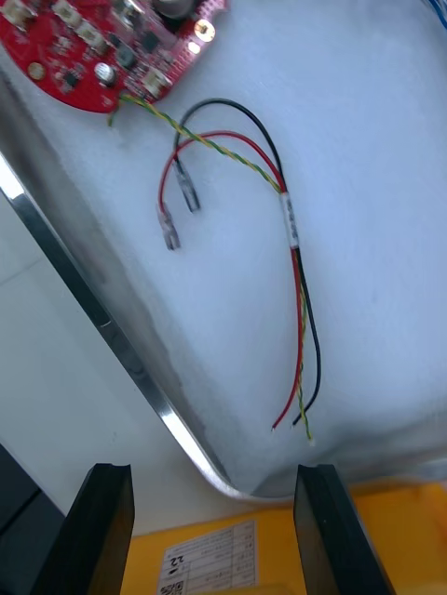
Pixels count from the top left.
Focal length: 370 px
Prompt: what's the real distance pixel (35, 121) to pixel (299, 178)
Response: Estimated: 124mm.

Prompt: Work out how far pixel (306, 416) is from the camera's viewpoint.
Response: It's roughly 198mm from the lens.

Prompt: From where this photo was taken, how far away is pixel (93, 335)?
Response: Pixel (93, 335) sits about 220mm away.

Prompt: At what distance from the camera does pixel (89, 237) appear?
Response: 180mm.

Prompt: Say whether pixel (299, 178) is located less than 85mm from the camera that shot this. (yes/no)
Response: no

Prompt: depth of pixel (159, 573)
Response: 245mm or so.

Prompt: Please report the distance between the lens and pixel (35, 121).
Response: 168mm, roughly.

